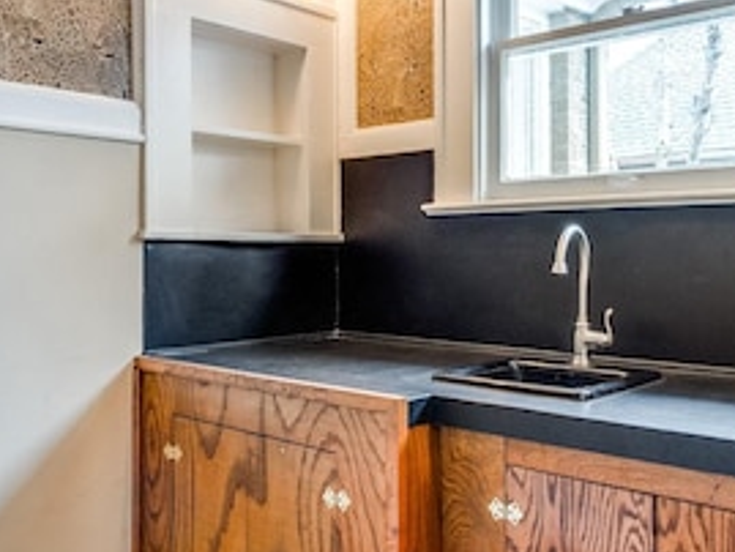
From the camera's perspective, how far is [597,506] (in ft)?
4.55

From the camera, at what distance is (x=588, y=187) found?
82.5 inches

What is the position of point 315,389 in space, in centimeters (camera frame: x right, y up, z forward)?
(-11, -24, 169)

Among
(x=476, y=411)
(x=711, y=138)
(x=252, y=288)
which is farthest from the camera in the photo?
(x=252, y=288)

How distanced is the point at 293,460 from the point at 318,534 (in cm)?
16

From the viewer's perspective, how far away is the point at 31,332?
1986mm

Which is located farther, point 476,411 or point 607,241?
point 607,241

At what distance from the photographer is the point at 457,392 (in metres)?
1.64

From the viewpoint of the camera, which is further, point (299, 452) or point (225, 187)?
point (225, 187)

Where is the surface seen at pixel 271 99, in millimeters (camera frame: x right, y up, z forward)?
(-320, 595, 2670)

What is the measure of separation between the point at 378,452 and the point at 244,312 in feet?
3.23

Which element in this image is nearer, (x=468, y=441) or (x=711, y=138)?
(x=468, y=441)

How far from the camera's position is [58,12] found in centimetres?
204

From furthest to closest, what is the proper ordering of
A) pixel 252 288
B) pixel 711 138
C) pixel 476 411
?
pixel 252 288, pixel 711 138, pixel 476 411

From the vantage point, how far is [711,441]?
1242 mm

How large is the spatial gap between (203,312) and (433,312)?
0.69 m

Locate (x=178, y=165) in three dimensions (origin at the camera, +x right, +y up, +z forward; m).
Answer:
(-0.54, 0.32, 2.28)

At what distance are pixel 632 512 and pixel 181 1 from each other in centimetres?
178

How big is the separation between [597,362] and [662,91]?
2.40 feet

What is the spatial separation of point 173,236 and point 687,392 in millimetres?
1408

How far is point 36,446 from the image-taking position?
1992 mm

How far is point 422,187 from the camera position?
246cm

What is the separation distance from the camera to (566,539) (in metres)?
1.42
